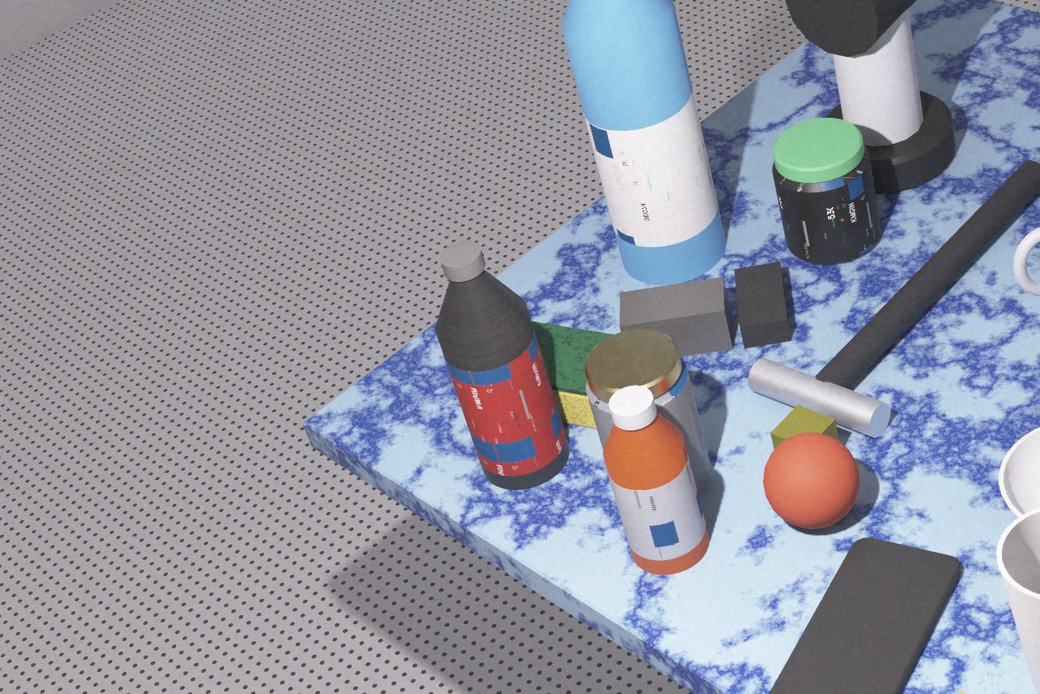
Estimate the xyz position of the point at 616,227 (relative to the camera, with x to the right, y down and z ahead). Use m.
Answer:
(0.079, -0.098, 1.683)

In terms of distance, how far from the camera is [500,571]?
250.8cm

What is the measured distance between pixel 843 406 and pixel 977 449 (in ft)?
0.33

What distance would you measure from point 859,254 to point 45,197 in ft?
6.81

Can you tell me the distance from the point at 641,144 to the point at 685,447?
0.995ft

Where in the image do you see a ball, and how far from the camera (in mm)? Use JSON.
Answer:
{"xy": [811, 480], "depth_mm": 1399}

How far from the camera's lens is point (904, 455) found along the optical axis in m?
1.48

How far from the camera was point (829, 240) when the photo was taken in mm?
1637

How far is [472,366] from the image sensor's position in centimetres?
147.0

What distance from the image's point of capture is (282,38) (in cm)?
365.3

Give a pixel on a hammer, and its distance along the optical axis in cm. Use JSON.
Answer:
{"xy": [893, 319], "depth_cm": 155.6}

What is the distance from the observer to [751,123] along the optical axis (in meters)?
1.84

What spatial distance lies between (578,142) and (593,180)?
109 millimetres

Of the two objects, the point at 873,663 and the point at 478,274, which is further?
the point at 478,274

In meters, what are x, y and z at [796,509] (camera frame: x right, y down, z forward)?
(0.189, 0.111, 1.407)

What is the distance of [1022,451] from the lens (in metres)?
1.42

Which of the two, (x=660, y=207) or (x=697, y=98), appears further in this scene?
(x=697, y=98)

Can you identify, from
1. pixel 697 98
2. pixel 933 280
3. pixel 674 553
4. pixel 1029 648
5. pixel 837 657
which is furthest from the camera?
pixel 697 98

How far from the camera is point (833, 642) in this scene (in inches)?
53.12
